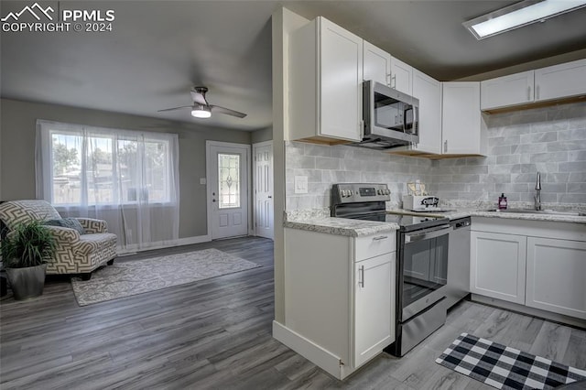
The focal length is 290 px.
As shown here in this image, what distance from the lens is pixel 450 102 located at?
3049mm

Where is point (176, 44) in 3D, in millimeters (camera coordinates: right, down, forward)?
(-1035, -1336, 2572)

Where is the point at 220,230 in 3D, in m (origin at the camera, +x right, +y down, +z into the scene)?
(-1.57, 0.76, 6.24)

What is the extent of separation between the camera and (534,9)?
2053 millimetres

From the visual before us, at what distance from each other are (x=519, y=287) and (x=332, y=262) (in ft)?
6.44

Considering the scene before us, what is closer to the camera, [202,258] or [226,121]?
[202,258]

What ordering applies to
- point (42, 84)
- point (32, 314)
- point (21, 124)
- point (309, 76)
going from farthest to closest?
point (21, 124)
point (42, 84)
point (32, 314)
point (309, 76)

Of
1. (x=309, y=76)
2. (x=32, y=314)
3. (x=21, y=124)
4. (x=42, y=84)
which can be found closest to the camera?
(x=309, y=76)

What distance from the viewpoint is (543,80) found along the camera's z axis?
8.73ft

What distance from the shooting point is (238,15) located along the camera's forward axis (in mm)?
2152

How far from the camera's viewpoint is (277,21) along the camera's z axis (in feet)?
6.91

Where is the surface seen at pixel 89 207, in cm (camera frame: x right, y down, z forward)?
(-328, 20, 467)

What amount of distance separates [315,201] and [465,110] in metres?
2.05

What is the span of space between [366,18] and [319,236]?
168cm

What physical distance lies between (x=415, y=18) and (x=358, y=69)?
63 cm

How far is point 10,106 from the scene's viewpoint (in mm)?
4094

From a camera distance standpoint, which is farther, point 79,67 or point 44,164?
point 44,164

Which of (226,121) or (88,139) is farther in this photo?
(226,121)

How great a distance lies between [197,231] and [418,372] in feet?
16.3

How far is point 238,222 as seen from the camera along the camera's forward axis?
6.54 meters

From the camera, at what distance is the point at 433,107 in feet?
9.61

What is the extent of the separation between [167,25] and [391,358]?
2.96 m

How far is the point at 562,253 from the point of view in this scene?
7.66ft
